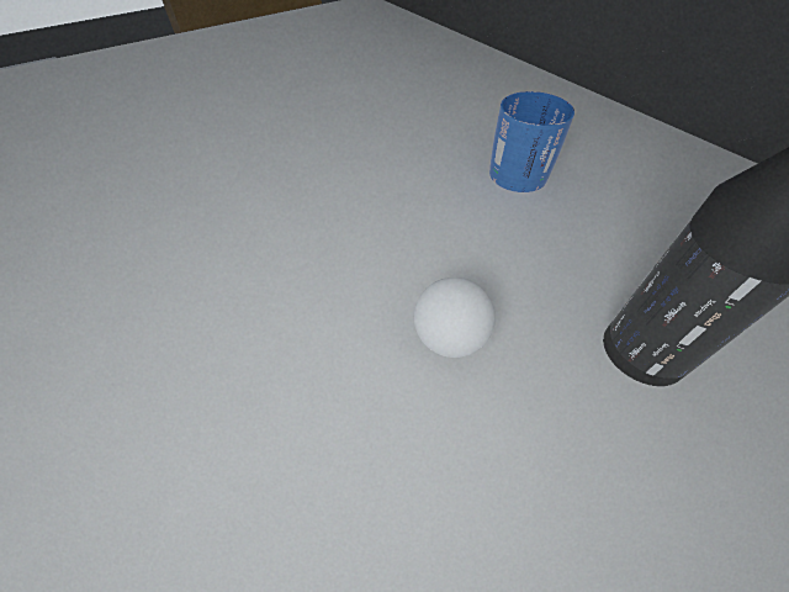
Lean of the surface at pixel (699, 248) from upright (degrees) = 1
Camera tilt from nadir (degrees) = 38
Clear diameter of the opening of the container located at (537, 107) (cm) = 7.8
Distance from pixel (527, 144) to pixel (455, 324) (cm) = 25.7
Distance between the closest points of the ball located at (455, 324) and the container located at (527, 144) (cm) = 20.1
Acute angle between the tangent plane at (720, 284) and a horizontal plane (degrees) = 90
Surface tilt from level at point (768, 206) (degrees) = 64
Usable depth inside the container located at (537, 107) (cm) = 8.4
